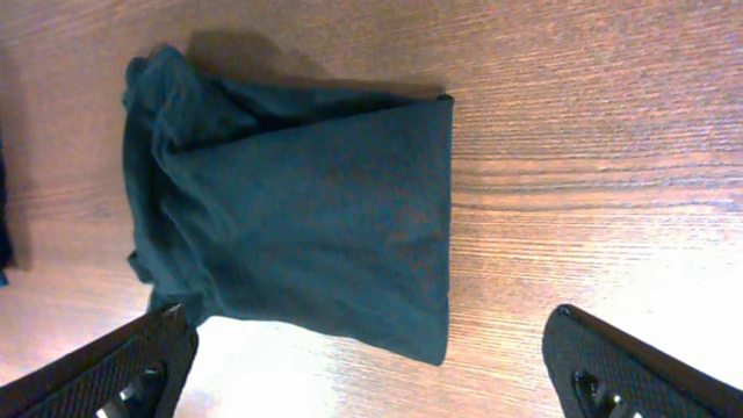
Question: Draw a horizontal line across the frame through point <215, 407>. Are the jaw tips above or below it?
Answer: Above

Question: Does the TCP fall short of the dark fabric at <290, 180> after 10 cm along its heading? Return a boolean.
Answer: True

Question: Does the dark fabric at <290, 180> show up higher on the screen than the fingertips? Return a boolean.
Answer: True

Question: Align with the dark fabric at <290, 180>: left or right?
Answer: Left

